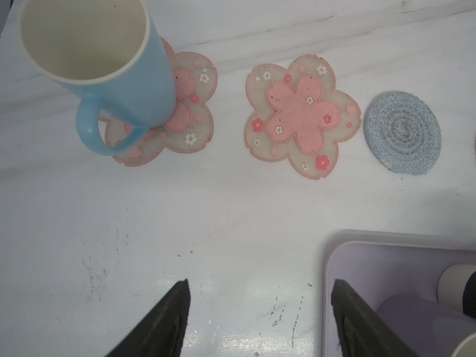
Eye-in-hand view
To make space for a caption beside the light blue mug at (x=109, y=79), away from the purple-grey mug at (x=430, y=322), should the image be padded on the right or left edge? left
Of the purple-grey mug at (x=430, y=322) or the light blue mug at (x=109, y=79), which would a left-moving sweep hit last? the light blue mug
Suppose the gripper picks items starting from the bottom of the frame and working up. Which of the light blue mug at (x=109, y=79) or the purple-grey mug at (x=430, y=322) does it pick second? the light blue mug
